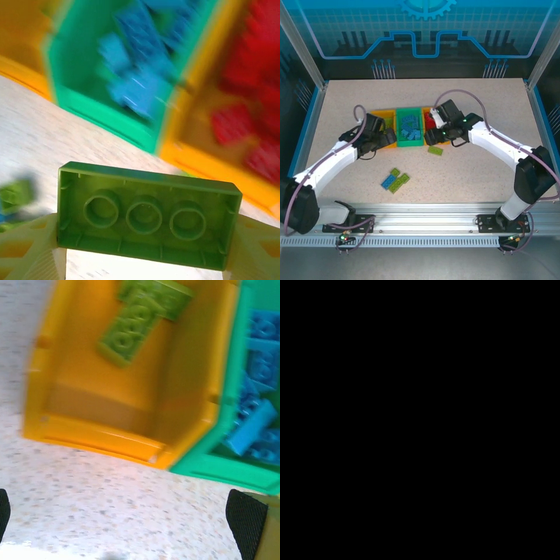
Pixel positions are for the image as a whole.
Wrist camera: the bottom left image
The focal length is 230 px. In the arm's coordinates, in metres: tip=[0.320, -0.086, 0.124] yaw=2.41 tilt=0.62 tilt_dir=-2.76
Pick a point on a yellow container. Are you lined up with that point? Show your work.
Yellow container: at (97, 434)
Where the gripper would land if lowered straight down: (80, 467)
Gap right in the picture: about 0.006 m
Gap up in the picture: about 0.029 m
Picture right, in the arm's axes = (cos(yaw), sin(yaw)) = (cos(2.41), sin(2.41)) = (-0.744, 0.668)
Picture up, in the arm's axes = (-sin(yaw), cos(yaw)) = (-0.668, -0.744)
Move = gap right * picture right + gap up * picture up = 0.006 * (-0.744, 0.668) + 0.029 * (-0.668, -0.744) = (-0.024, -0.018) m
Target = tip + move = (0.320, -0.086) + (-0.024, -0.018) = (0.296, -0.104) m
Distance to move = sqrt((-0.024)^2 + (-0.018)^2) = 0.030 m
Lined up (within 0.02 m)? 0.030 >= 0.02, so no
